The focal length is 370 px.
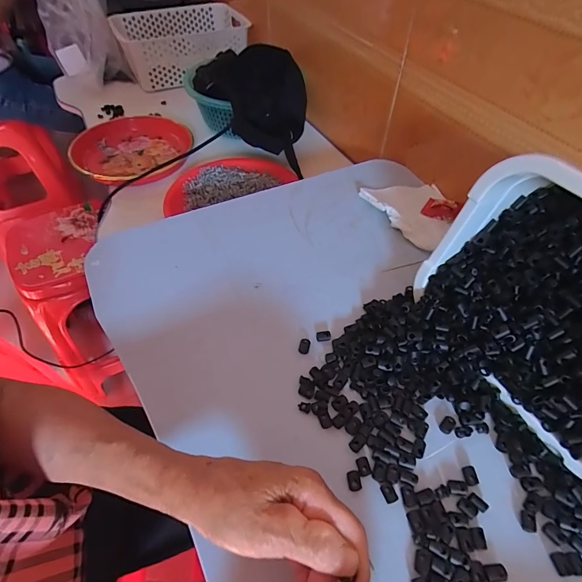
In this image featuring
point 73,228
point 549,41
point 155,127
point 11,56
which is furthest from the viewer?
point 11,56

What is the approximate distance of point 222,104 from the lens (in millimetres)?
688

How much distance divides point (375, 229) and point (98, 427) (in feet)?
1.303

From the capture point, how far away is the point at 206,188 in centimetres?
64.1

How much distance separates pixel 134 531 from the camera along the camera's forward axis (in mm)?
435

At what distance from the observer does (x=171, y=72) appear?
94.8 cm

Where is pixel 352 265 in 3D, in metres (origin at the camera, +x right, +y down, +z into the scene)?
(0.079, -0.032, 0.465)

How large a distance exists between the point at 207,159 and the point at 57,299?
0.490 m

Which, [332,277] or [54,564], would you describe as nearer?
[54,564]

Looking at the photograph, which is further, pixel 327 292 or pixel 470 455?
pixel 327 292

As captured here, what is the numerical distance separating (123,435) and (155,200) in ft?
1.611

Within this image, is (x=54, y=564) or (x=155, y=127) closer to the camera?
(x=54, y=564)

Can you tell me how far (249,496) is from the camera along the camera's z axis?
0.216 m

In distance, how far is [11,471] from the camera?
31.1 centimetres

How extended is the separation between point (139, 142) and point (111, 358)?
599 mm

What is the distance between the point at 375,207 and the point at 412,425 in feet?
0.974

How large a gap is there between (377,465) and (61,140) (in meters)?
1.621

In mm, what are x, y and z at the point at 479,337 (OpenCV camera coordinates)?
(180, 44, 349)

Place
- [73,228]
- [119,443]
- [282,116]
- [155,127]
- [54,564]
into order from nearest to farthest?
[119,443] < [54,564] < [282,116] < [155,127] < [73,228]

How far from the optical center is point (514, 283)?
33.7 centimetres

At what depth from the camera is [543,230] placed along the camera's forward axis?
33.7 cm

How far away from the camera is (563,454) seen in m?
0.312

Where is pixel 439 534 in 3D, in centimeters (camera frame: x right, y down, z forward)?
(11.5, 18.9, 28.3)
